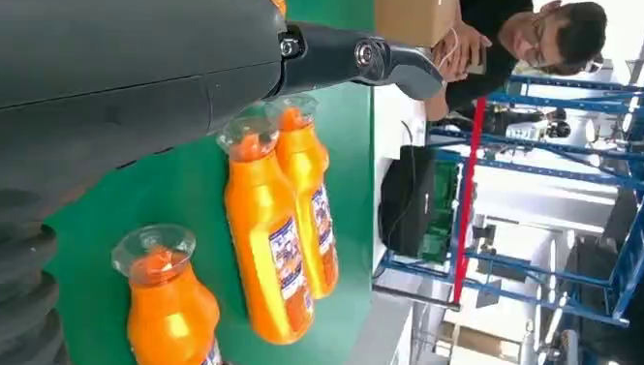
[request] When you look at this photo, can you tell me which of the two, the spot at (405, 3) or the spot at (449, 47), is positioned farther away from the camera that took it?
[reply] The spot at (449, 47).
[request] distance camera the spot at (149, 326)
Use m.
[reply] 0.321 meters.
[request] Along the viewing direction, how far away is the spot at (249, 200)? Use m.
[reply] 0.426 meters.
